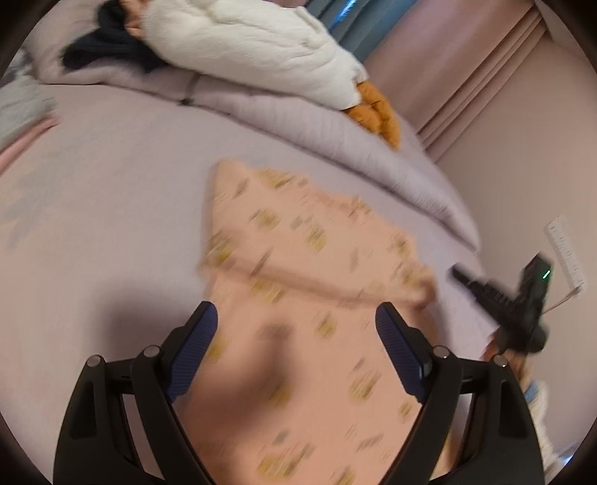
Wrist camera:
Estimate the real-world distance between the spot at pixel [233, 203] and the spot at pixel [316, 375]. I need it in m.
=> 0.199 meters
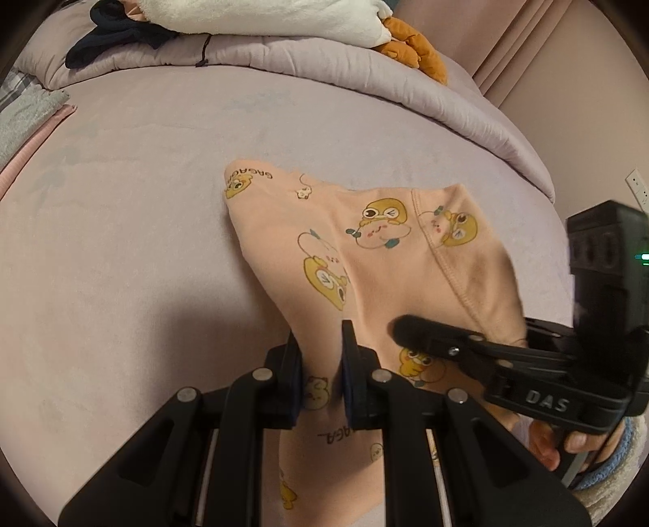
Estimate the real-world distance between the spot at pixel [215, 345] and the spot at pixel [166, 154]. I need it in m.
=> 0.185 meters
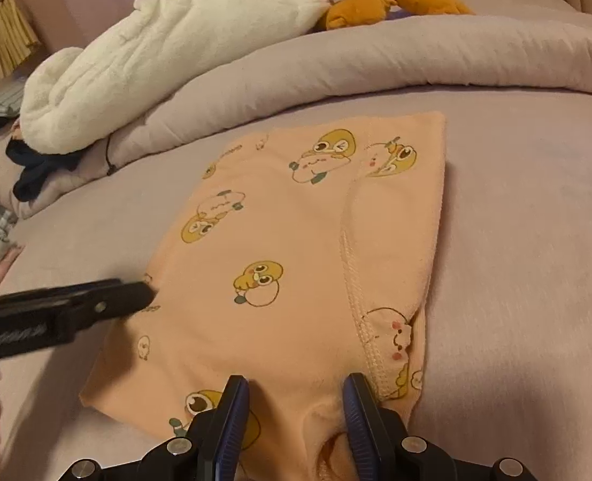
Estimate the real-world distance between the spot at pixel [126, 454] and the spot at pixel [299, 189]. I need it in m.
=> 0.179 meters
